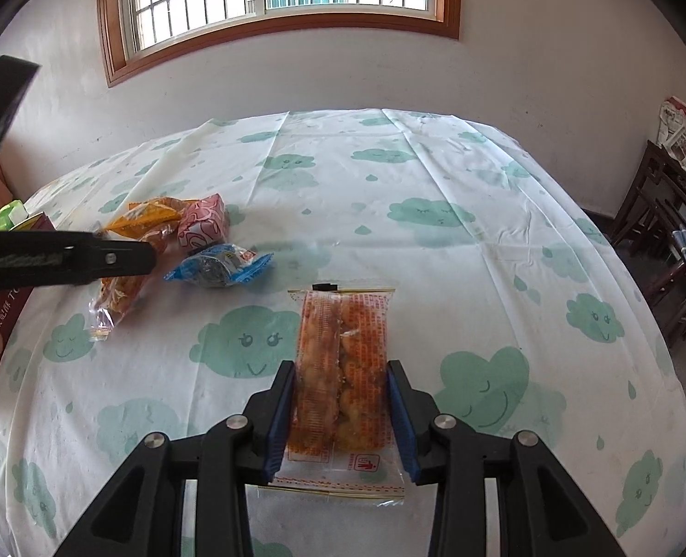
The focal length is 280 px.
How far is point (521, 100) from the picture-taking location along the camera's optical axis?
34.83 inches

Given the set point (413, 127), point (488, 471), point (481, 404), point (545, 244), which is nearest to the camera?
point (488, 471)

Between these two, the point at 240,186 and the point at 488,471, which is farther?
the point at 240,186

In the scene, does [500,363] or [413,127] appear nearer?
[500,363]

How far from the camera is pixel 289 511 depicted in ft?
0.27

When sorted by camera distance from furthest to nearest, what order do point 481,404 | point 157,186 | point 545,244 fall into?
1. point 157,186
2. point 545,244
3. point 481,404

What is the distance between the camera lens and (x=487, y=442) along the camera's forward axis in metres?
0.07

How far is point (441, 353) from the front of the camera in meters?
0.13

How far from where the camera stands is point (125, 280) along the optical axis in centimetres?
13.5

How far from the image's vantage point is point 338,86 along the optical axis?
3.034 ft

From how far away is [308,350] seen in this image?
0.375 feet

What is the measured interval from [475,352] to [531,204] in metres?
0.20

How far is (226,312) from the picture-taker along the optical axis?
15.2cm

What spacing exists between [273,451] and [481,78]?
132.0 cm

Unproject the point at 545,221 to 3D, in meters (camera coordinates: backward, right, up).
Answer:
(-0.221, 0.197, 0.058)

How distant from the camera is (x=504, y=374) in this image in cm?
12.4

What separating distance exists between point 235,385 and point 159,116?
1368mm

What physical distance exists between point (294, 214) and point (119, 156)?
0.54 m

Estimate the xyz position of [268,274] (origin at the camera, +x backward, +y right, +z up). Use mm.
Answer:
(-173, -46, 3)

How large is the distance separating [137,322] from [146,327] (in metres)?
0.01

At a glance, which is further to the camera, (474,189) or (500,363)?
(474,189)

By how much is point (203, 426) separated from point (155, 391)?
3.7cm

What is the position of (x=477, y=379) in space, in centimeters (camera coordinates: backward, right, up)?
(-12.3, 6.8, -4.9)
